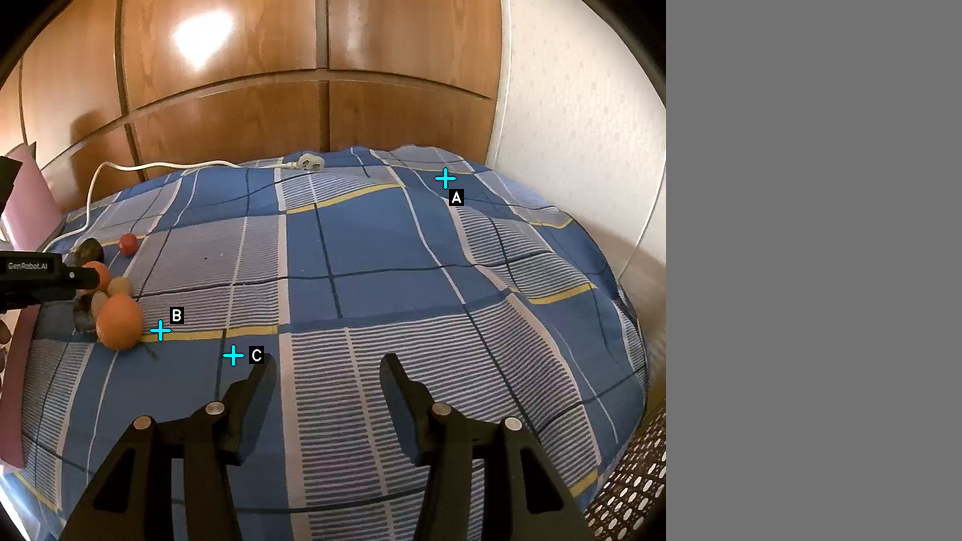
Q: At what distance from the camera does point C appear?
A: Approximately 14.9 centimeters
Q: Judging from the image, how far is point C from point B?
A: Approximately 6.8 centimeters
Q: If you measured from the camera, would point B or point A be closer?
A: Point B
